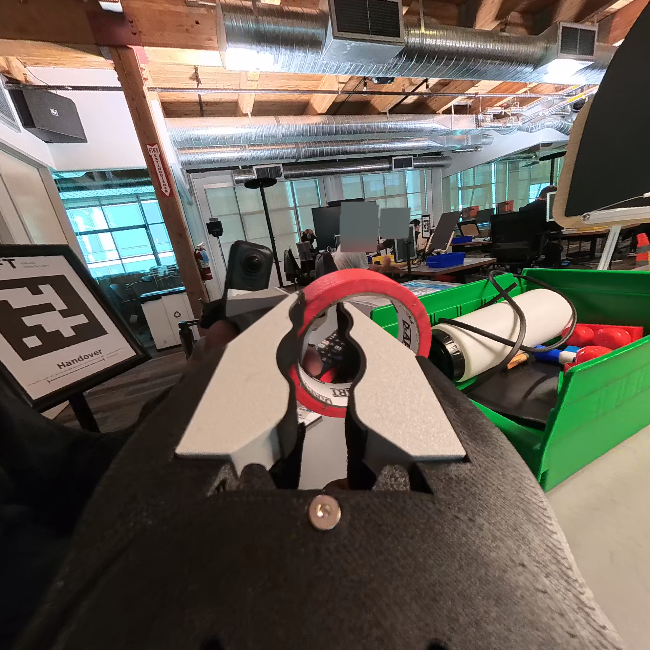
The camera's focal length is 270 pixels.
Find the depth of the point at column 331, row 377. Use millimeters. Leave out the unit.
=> 176
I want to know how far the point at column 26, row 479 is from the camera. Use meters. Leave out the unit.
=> 0.261
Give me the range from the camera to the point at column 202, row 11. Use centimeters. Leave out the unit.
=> 234.2
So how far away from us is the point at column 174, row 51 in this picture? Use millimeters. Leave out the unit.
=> 2424
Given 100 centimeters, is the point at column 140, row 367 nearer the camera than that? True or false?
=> false
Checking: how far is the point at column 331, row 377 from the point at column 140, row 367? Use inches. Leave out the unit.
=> 146.8
